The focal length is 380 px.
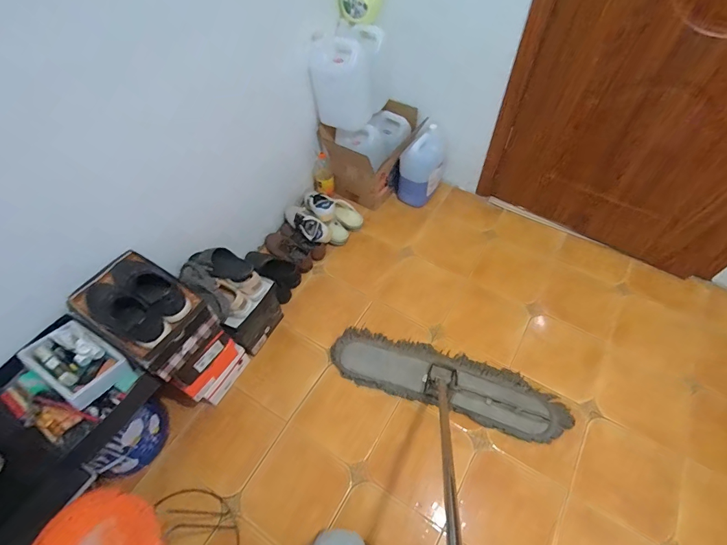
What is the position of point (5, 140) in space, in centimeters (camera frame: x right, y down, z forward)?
(-64.1, -23.6, 68.5)

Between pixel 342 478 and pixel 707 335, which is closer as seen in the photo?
pixel 342 478

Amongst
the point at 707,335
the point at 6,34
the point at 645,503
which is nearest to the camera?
the point at 6,34

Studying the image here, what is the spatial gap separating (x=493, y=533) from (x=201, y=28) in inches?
67.33

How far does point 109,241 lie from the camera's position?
1183 mm

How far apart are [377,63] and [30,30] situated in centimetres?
123.3

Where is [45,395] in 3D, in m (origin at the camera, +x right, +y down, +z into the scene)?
(-0.767, 0.296, 0.921)

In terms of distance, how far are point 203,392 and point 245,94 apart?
104.3cm

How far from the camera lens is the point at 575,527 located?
1.141 meters

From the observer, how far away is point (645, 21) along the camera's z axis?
1148 millimetres

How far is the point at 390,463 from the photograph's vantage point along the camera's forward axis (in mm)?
1264

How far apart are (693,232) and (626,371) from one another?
0.592m

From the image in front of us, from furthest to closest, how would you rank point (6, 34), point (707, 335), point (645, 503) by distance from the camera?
point (707, 335), point (645, 503), point (6, 34)

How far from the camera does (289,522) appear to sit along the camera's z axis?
1167 millimetres

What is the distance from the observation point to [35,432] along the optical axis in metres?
0.926

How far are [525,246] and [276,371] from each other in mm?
1219

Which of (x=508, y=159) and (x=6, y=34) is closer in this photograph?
(x=6, y=34)

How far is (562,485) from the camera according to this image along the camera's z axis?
1205 millimetres

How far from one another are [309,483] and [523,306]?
3.468ft

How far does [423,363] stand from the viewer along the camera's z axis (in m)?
1.403

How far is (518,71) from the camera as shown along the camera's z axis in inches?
56.89

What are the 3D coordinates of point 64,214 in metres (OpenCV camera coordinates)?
(-0.767, -0.149, 0.980)
